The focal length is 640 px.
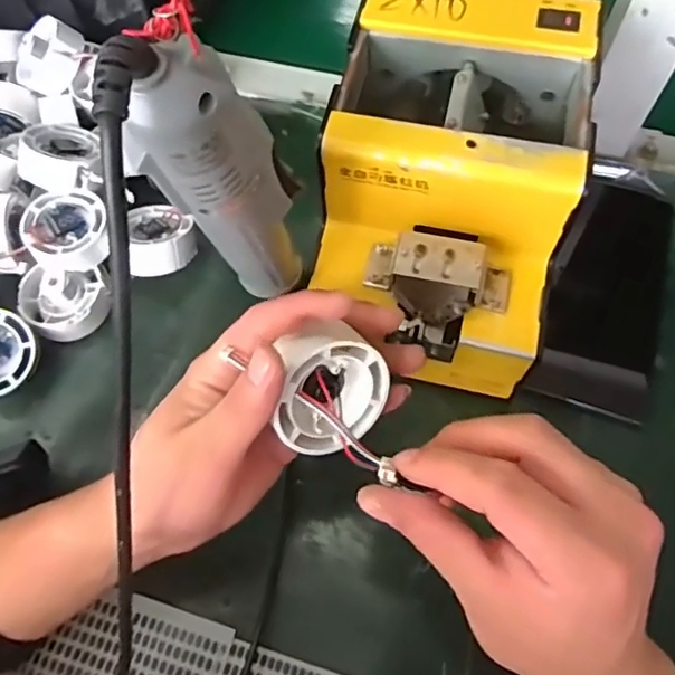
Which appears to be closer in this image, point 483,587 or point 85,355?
point 483,587

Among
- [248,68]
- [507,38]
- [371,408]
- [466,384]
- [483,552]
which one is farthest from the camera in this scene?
[248,68]

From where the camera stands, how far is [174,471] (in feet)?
0.85

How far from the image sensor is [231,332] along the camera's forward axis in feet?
0.89

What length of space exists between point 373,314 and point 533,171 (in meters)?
0.10

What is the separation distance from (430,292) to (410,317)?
1.9 centimetres

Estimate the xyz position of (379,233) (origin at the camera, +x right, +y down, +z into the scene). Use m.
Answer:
(0.023, -0.058, 0.344)

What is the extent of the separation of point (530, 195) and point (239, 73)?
0.31 m

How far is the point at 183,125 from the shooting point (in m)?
0.18

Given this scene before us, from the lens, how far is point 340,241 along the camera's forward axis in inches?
13.63

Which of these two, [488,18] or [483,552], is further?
[488,18]

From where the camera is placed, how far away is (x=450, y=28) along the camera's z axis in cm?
31.8

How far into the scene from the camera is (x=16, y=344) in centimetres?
39.4

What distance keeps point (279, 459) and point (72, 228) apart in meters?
0.21

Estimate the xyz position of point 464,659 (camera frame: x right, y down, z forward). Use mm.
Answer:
(63, 158, 342)

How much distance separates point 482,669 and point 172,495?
0.620 ft

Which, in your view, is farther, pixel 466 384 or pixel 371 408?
pixel 466 384

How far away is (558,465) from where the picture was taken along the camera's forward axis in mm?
238

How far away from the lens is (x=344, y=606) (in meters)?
0.36

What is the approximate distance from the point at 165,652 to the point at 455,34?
1.153 ft

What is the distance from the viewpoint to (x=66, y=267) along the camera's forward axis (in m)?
0.40

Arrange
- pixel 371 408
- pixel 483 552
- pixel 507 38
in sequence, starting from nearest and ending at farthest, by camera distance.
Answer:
pixel 483 552, pixel 371 408, pixel 507 38

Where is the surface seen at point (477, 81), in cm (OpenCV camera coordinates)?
(7.8, -14.3, 34.0)
